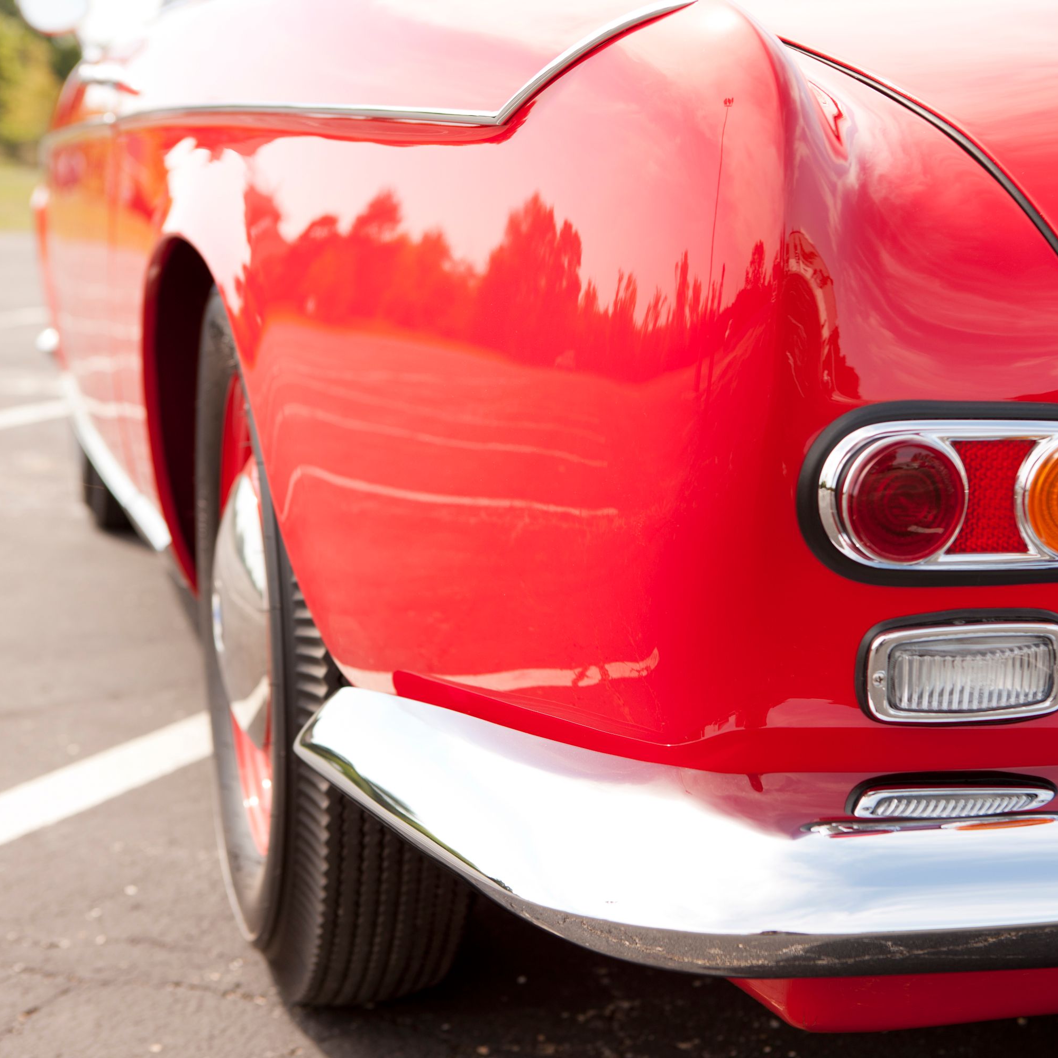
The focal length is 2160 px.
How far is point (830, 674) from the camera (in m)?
1.296
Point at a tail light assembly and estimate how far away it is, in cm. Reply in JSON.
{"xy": [974, 494], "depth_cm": 128.0}
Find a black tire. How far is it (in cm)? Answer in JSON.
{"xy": [315, 836], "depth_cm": 169.1}
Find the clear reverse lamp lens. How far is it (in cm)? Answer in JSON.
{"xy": [969, 671], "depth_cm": 129.6}
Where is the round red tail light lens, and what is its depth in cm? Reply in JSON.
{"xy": [904, 500], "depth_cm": 127.3}
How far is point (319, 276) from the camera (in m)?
1.573
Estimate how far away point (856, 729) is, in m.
1.306
